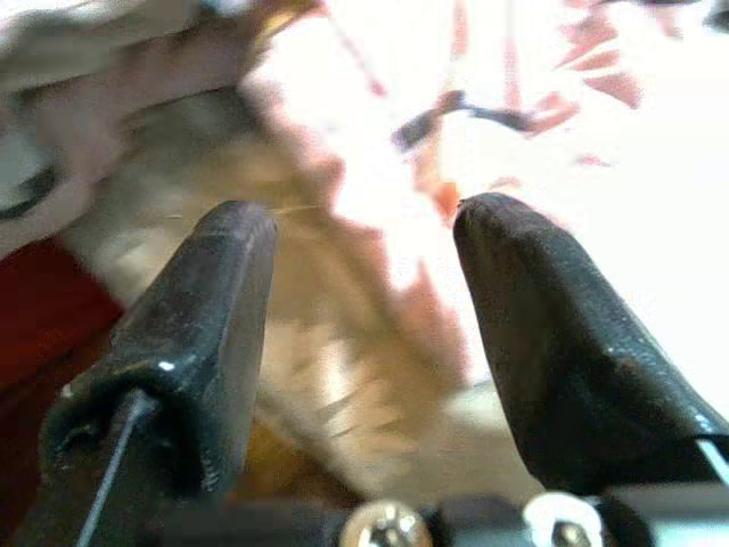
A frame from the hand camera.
**Question:** Which lies at a shorter distance from the camera: pixel (35, 37) or pixel (560, 258)?
A) pixel (560, 258)
B) pixel (35, 37)
**Answer:** A)

**Question:** Which sits closer to the camera, pixel (388, 84) or pixel (220, 119), in this frame?
A) pixel (220, 119)
B) pixel (388, 84)
**Answer:** B)

**Question:** Which of these is closer to the viewer: pixel (111, 100) or pixel (622, 119)?
A) pixel (111, 100)
B) pixel (622, 119)
**Answer:** A)

